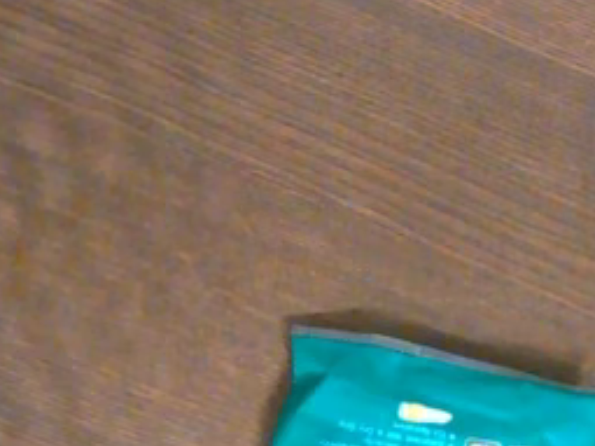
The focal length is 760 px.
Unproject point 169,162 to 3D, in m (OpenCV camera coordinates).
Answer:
(-0.058, -0.027, 0.348)

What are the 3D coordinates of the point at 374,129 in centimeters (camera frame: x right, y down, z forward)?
(3.6, -4.2, 35.3)

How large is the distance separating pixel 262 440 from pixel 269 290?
6.6cm

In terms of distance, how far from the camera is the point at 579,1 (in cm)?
36.7

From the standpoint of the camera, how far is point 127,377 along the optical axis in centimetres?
33.0

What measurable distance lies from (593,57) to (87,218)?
247 mm

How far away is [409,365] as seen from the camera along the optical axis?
1.039 feet

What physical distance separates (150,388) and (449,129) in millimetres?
179

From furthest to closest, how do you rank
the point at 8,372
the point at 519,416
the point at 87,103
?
the point at 87,103, the point at 8,372, the point at 519,416

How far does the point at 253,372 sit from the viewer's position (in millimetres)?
332

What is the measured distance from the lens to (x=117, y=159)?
0.35 m

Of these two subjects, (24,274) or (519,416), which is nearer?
(519,416)

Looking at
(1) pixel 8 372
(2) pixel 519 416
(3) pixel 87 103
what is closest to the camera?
(2) pixel 519 416

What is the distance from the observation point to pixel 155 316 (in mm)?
335

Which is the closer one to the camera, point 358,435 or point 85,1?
point 358,435

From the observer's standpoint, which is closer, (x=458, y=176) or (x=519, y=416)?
(x=519, y=416)

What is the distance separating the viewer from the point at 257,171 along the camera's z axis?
34.8cm

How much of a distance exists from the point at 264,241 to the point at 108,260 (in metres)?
0.07

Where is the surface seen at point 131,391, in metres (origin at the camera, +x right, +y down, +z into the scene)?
(-0.073, 0.074, 0.329)

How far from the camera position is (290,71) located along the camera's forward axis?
1.170 ft

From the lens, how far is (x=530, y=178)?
0.35 metres

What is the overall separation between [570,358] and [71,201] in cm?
23.6

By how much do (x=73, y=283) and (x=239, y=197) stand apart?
83 millimetres
